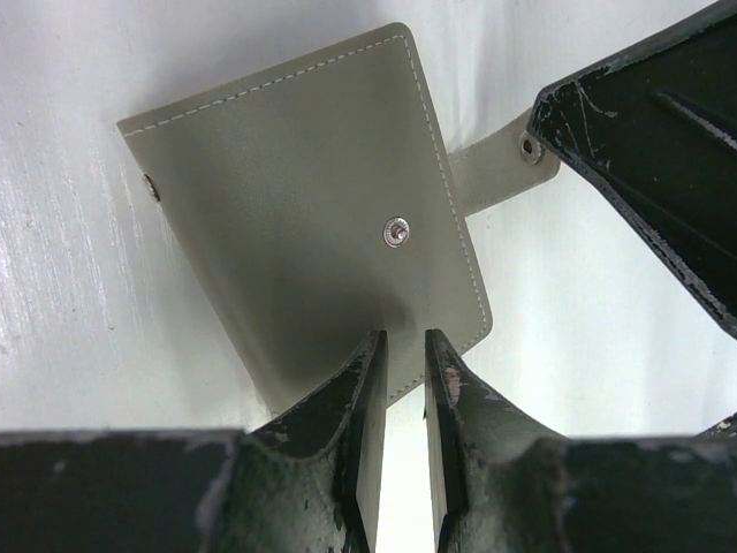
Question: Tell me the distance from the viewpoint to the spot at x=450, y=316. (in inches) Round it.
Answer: The depth is 6 in.

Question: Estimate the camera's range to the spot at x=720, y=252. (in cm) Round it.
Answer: The depth is 9 cm.

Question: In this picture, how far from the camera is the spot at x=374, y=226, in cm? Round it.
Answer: About 14 cm from the camera.

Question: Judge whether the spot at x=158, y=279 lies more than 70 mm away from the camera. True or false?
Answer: True.

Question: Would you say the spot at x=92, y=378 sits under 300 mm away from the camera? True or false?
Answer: True.

